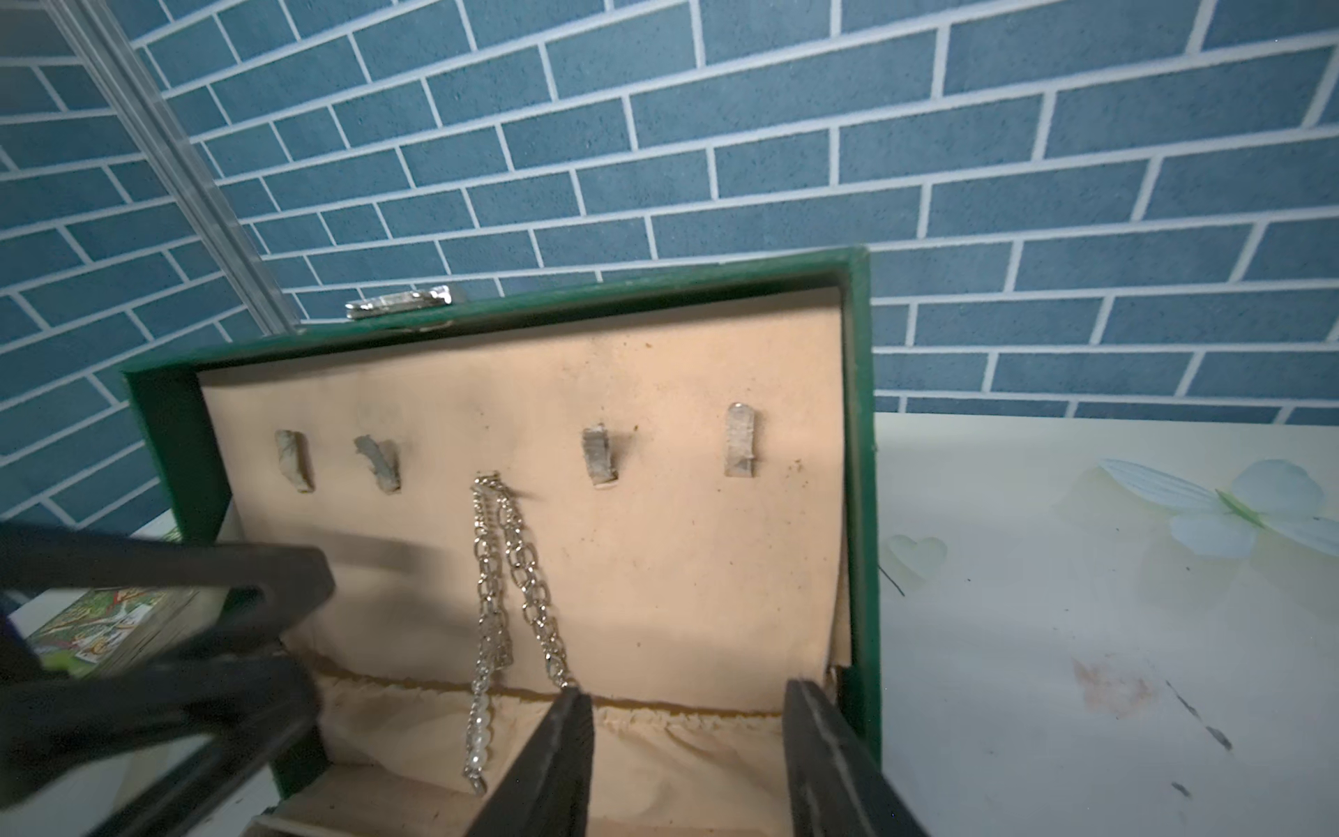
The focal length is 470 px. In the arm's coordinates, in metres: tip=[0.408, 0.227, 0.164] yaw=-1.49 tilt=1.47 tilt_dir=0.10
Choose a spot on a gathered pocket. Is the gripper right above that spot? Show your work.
Gathered pocket: pixel (689, 729)
Going straight down, the gripper lands: below the picture
Gap right in the picture ≈ -0.006 m
Gap up in the picture ≈ 0.025 m
Picture right, in the arm's axes = (cos(yaw), sin(yaw)) = (cos(-1.49), sin(-1.49)) = (0.081, -0.997)
Picture up, in the arm's axes = (-sin(yaw), cos(yaw)) = (0.997, 0.081)
Move = gap right × picture right + gap up × picture up = -0.006 × (0.081, -0.997) + 0.025 × (0.997, 0.081) = (0.024, 0.008) m
Goal = tip + move = (0.408, 0.227) + (0.024, 0.008) = (0.432, 0.235) m
Distance to move = √(0.024² + 0.008²) = 0.025 m
Lined up (within 0.02 m)? 0.025 ≥ 0.02, so no
